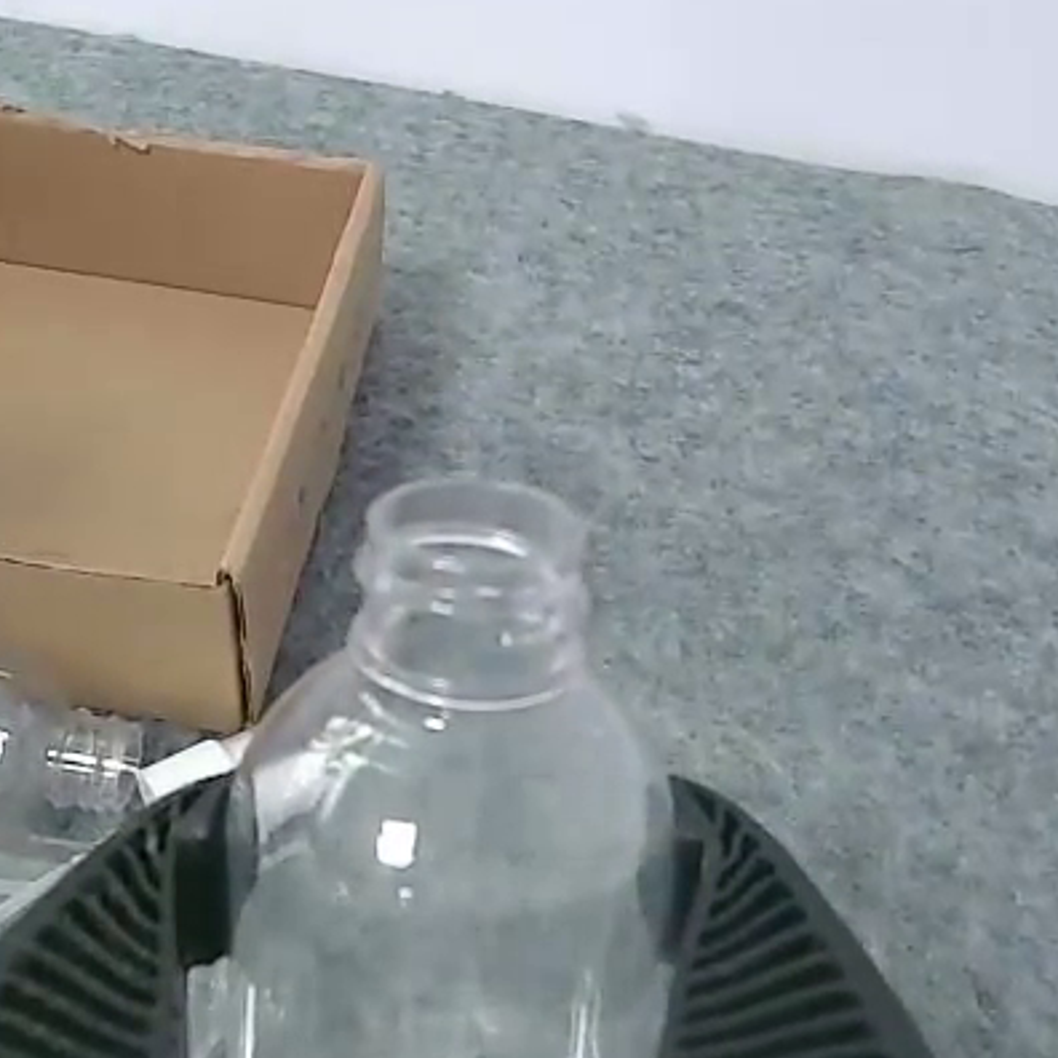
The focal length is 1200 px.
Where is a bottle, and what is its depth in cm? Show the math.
Position in the image: (452, 981)
Edge pixels: (256, 837), (669, 854)
Apparent size = sqrt((669 - 256)**2 + (854 - 837)**2) = 413 px
Actual size ~ 4.1 cm
Depth = focal length * actual size / apparent size = 1200 * 4.1 / 413 = 11.9 cm
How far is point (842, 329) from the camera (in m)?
0.382
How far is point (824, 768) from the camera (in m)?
0.276
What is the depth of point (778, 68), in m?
0.428
